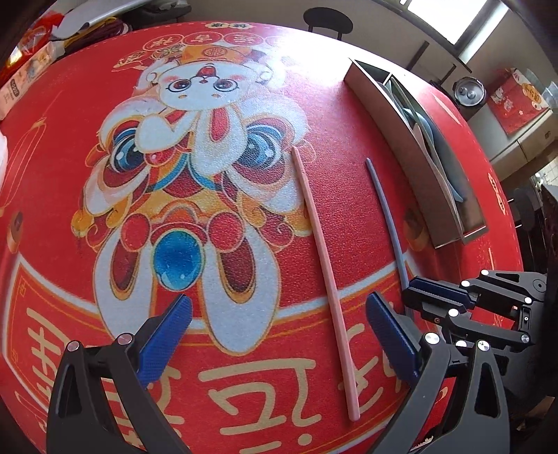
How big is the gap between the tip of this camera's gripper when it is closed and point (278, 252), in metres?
0.03

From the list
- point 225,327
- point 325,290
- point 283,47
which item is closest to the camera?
point 225,327

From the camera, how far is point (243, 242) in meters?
0.14

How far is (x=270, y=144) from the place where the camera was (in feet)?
0.57

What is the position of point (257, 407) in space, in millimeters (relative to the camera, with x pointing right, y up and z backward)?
(-13, -113, -104)

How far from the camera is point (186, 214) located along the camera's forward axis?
0.14 meters

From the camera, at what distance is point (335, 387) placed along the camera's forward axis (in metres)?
0.12

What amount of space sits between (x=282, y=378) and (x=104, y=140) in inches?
9.81

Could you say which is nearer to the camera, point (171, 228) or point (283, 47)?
point (171, 228)

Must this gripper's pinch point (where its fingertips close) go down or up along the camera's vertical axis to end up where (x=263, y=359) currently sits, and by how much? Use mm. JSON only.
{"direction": "down", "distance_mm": 45}

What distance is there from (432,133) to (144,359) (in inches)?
14.10

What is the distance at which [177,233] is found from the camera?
0.13 meters

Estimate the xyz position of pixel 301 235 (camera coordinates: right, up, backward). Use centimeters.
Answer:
(1.7, -0.3, -15.2)

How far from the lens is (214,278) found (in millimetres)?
129

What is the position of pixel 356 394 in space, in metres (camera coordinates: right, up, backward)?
(0.058, -0.118, -0.116)

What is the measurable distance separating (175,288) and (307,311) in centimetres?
8.6

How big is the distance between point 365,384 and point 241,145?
0.22 meters

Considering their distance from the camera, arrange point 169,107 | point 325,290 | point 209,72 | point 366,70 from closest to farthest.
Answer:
1. point 325,290
2. point 169,107
3. point 209,72
4. point 366,70

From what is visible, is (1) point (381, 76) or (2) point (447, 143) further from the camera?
(1) point (381, 76)

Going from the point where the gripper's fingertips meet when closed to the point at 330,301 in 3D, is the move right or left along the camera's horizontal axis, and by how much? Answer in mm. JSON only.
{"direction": "right", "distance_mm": 37}

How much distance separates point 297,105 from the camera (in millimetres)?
204

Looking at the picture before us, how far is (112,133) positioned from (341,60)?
1.281ft

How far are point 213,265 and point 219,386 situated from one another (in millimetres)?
79

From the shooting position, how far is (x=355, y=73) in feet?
0.74

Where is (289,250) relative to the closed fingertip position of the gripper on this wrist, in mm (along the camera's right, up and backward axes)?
(9, 22, -16)

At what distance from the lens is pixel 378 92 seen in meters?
0.20
